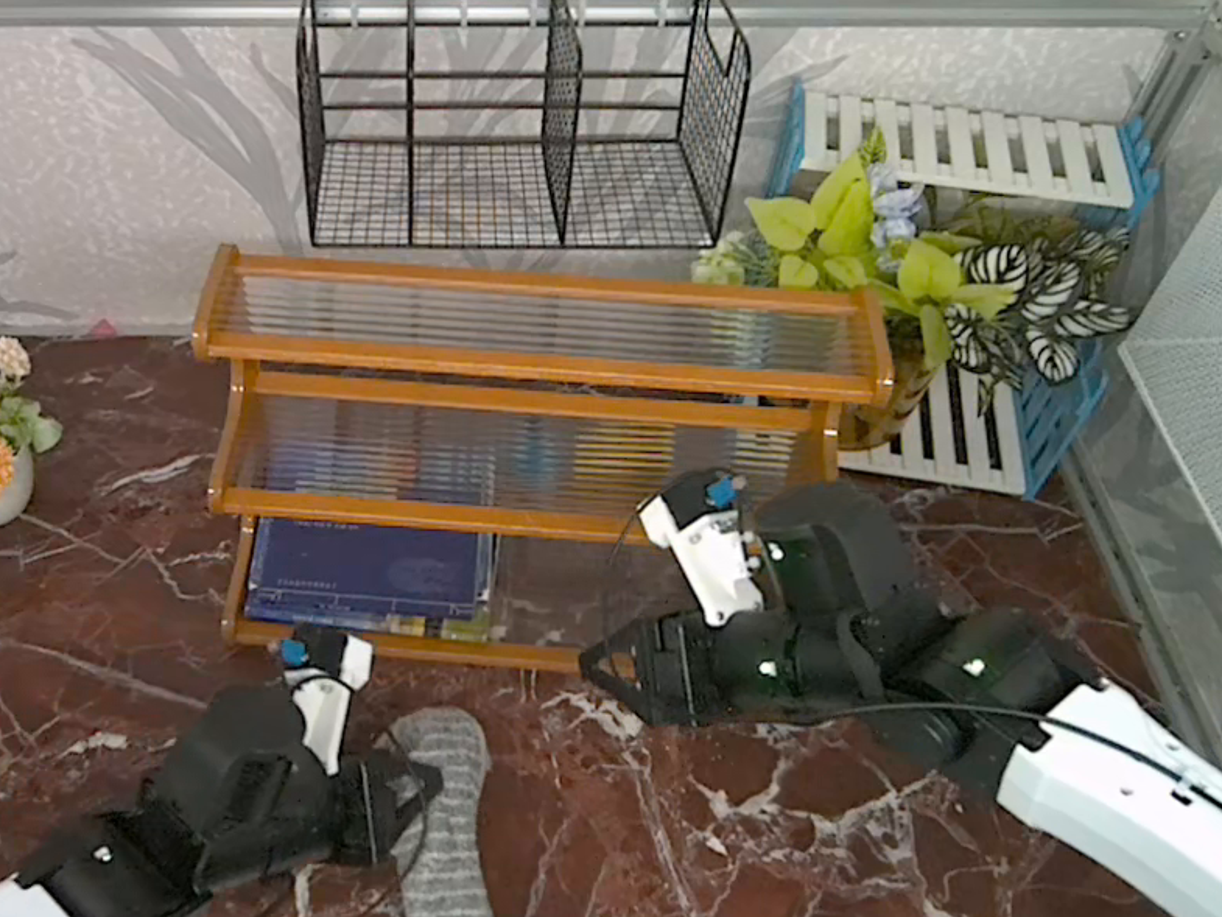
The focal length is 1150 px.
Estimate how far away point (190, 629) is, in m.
1.001
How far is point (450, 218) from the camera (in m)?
1.176
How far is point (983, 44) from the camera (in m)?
1.021
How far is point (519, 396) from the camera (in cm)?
99.5
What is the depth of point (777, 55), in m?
1.036
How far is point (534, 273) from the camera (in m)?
1.219
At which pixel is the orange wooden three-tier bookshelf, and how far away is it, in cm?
(411, 460), 107.6 cm
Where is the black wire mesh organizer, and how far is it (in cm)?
(489, 112), 107.2 cm
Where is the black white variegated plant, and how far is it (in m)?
(1054, 267), 0.913 m
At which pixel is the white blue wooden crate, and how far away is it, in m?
(1006, 430), 1.129 m
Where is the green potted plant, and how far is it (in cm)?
(856, 226), 94.3 cm
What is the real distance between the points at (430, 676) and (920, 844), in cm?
40.6
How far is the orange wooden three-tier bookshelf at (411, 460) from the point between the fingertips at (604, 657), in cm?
36.6
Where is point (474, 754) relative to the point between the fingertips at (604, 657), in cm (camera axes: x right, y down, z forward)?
-8.5, 8.1, 6.2
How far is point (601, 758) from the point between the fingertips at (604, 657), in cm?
20.9
